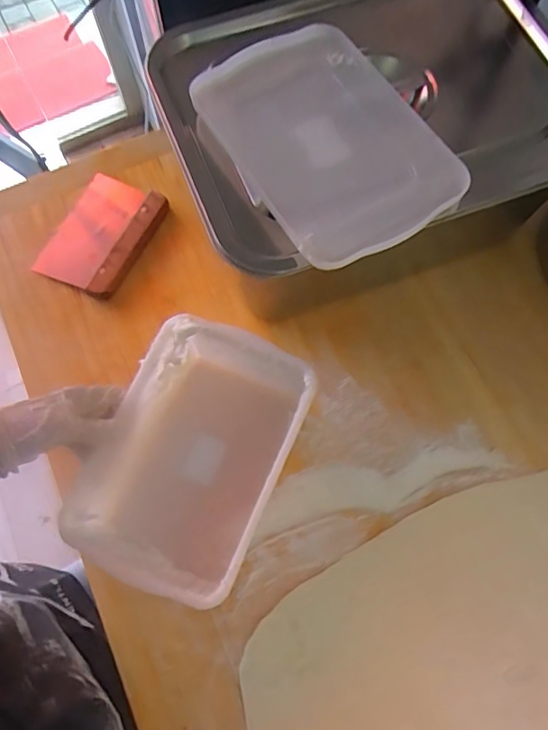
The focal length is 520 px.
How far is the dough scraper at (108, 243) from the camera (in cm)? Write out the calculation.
Edges: (134, 187), (68, 285)
Physical size ≈ 13.4 cm
Size in pixels = √((134 - 68)² + (285 - 187)²) = 118 px
Depth = focal length × physical size / size in pixels = 520 × 13.4 / 118 = 59.1 cm
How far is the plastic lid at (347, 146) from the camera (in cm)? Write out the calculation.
Edges: (258, 42), (405, 240)
Physical size ≈ 22.1 cm
Size in pixels = √((405 - 258)² + (240 - 42)²) = 247 px
Depth = focal length × physical size / size in pixels = 520 × 22.1 / 247 = 46.5 cm
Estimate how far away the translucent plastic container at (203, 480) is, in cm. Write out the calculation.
Edges: (253, 334), (129, 584)
Physical size ≈ 25.9 cm
Size in pixels = √((253 - 129)² + (584 - 334)²) = 279 px
Depth = focal length × physical size / size in pixels = 520 × 25.9 / 279 = 48.3 cm
